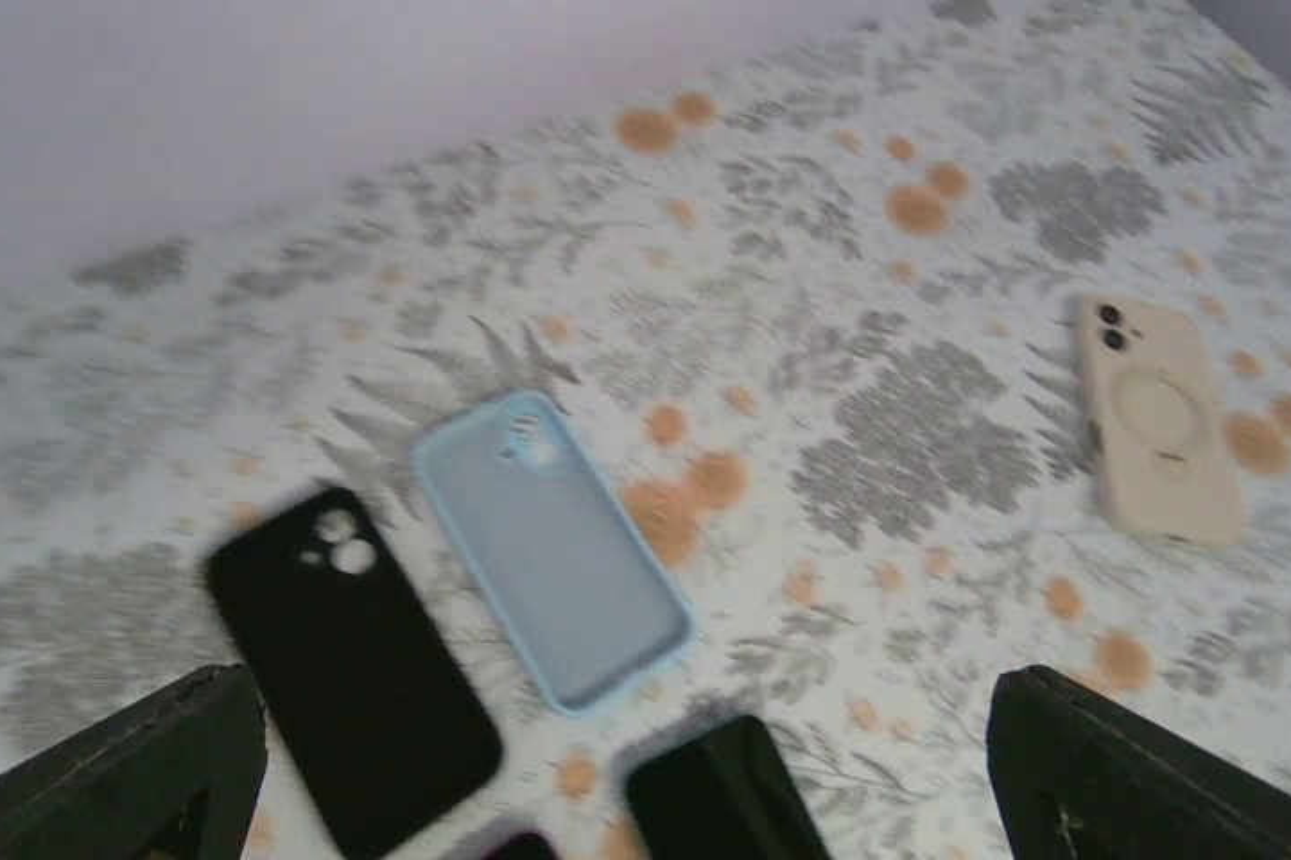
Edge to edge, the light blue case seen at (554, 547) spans 77 mm.
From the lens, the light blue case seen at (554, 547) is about 372 mm away.
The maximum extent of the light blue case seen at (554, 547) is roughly 155 mm.
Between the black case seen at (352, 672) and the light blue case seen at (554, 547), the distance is 105 mm.
